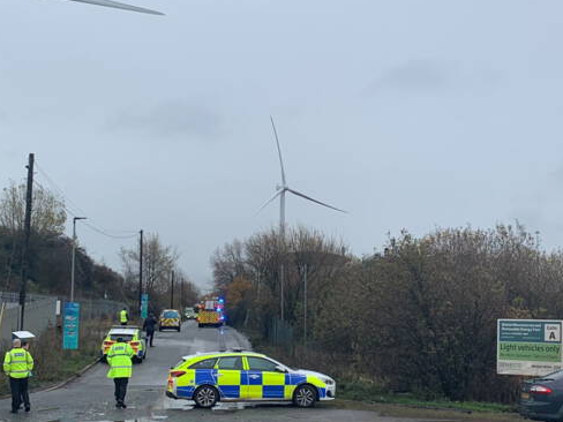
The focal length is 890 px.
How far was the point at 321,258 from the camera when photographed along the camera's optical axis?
5347cm

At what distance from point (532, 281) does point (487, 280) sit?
149 inches

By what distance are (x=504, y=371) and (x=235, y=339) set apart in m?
39.2

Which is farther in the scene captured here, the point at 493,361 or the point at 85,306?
the point at 85,306

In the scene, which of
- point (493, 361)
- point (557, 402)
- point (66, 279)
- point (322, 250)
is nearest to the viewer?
point (557, 402)

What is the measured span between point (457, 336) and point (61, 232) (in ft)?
162

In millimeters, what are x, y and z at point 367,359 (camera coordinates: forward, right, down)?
(27510, 2674, 4613)

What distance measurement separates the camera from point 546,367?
2227cm

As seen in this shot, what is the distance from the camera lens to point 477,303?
2580cm

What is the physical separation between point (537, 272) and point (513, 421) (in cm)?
1105

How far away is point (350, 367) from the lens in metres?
30.9

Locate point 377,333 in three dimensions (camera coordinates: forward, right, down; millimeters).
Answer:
(26577, 2895, 3694)

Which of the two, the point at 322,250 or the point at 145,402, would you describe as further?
the point at 322,250

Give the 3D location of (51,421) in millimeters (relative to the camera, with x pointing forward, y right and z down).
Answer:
(18761, -4798, 4399)

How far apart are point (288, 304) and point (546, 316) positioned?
26649mm

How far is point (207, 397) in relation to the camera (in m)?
21.2

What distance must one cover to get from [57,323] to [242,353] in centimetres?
2762

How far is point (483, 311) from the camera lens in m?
25.7

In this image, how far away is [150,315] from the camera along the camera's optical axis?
51741 millimetres

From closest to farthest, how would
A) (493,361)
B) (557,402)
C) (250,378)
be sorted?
(557,402) → (250,378) → (493,361)

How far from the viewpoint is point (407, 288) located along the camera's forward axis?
26.3 metres

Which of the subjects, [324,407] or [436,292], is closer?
[324,407]

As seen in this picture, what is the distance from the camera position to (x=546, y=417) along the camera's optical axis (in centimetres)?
1690
